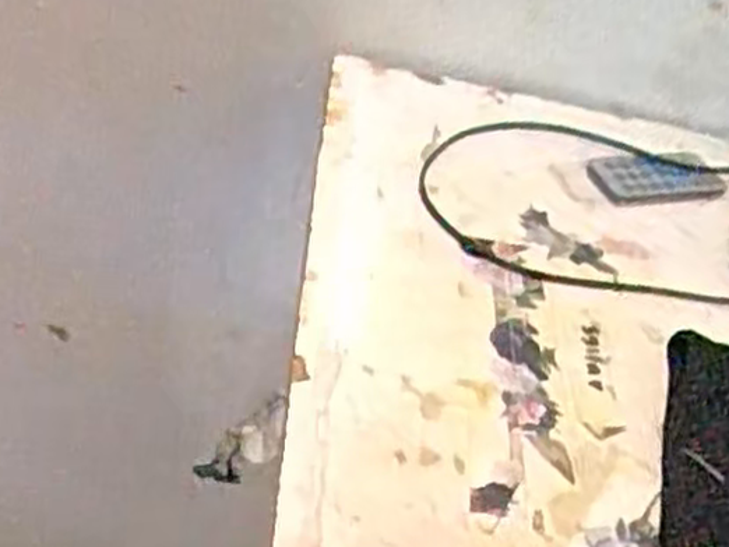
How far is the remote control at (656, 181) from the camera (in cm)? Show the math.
Edges: (591, 181), (719, 176)
Real span across the view ~ 7.7 cm
Span in pixels = sqrt((719 - 591)**2 + (181 - 176)**2) = 128 px
Focal length ~ 1010 px
Distance from the camera = focal length * real span / span in pixels = 1010 * 7.7 / 128 = 60.8 cm
